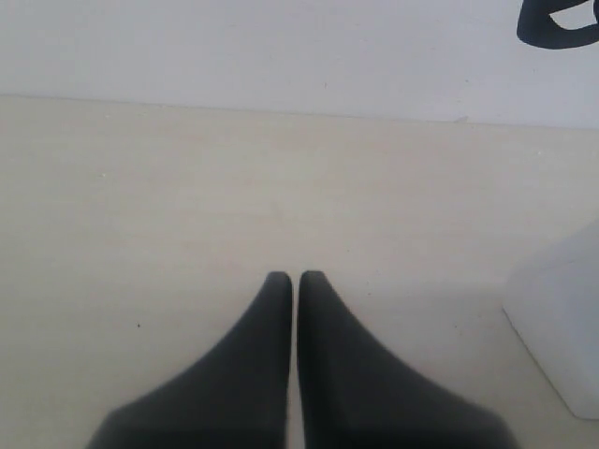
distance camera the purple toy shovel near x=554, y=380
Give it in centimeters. I can't find the purple toy shovel in this picture.
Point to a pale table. x=141, y=187
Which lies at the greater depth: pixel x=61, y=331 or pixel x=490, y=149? pixel x=490, y=149
